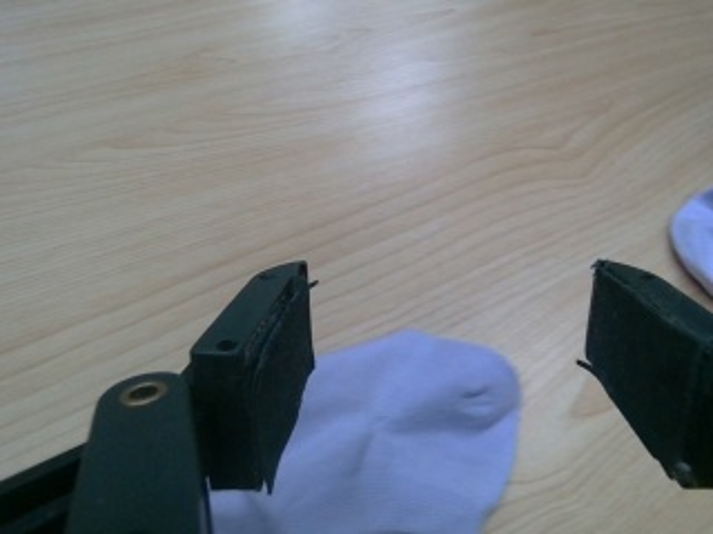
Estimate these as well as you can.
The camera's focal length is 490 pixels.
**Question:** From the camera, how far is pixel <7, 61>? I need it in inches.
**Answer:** 12

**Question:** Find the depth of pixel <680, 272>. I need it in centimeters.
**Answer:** 22

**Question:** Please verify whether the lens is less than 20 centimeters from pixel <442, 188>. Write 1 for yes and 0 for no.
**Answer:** 0

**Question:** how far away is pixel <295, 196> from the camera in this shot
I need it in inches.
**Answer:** 10

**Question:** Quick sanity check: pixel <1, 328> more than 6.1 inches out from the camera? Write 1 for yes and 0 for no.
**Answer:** 1

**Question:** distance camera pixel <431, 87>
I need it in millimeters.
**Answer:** 303

